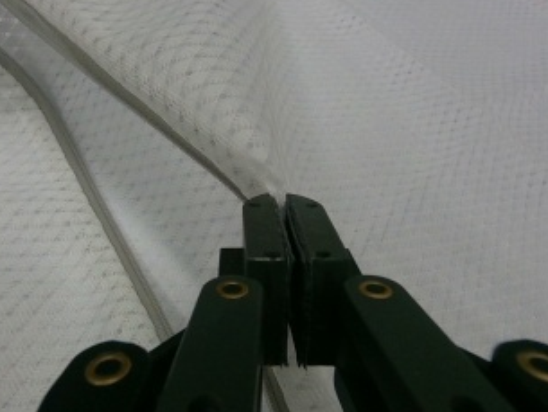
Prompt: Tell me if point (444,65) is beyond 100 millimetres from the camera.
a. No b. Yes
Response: b

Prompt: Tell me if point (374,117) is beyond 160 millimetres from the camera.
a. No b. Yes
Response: b

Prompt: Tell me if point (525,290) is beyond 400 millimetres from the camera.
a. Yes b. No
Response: b

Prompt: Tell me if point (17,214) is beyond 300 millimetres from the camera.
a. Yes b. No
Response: b

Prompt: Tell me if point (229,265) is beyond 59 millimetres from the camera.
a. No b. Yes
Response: b

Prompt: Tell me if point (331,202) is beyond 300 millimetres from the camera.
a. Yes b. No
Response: b

